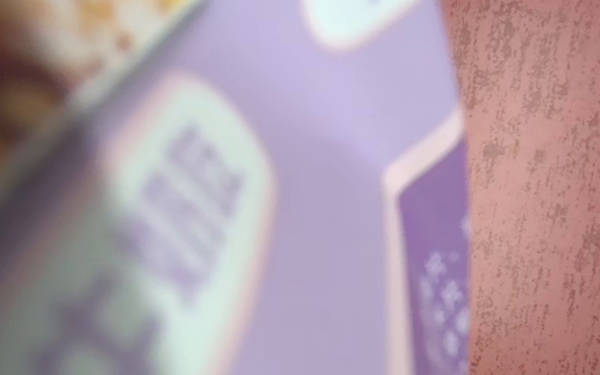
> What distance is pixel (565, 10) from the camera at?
Around 59.0 centimetres.
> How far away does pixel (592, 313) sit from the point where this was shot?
Roughly 62.8 centimetres from the viewpoint.
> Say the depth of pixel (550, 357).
It's about 62.9 centimetres away.
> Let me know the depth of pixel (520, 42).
About 58.6 centimetres.
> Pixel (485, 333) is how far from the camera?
Approximately 61.7 centimetres.
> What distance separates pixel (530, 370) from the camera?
It's roughly 62.8 centimetres from the lens.
